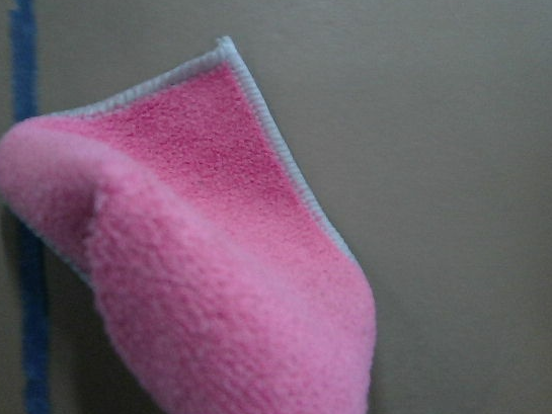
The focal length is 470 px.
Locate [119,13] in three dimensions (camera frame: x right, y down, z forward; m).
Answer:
(-0.061, -0.076, 0.180)

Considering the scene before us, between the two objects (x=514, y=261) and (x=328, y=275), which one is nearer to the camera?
(x=328, y=275)

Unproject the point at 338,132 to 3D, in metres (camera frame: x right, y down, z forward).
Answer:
(0.026, -0.031, 0.193)

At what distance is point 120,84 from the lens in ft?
0.590

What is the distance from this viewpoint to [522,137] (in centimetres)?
20.6

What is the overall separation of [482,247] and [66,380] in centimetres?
17.4

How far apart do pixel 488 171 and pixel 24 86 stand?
19.1 centimetres

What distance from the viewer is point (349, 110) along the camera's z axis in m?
0.194

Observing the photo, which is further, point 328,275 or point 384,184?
point 384,184

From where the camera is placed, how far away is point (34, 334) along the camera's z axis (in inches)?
6.80

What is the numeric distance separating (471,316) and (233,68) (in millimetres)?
142

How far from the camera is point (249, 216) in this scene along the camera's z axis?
6.91 inches

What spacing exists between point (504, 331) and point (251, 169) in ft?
0.418

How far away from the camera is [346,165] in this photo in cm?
19.3

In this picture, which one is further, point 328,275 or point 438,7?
point 438,7

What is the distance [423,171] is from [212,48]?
0.332 ft

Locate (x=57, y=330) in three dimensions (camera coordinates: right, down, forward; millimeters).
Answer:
(-82, 46, 174)

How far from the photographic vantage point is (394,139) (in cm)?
19.7

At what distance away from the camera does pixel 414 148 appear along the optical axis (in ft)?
0.649

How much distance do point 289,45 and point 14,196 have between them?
0.119 metres

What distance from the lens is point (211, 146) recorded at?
18.1cm
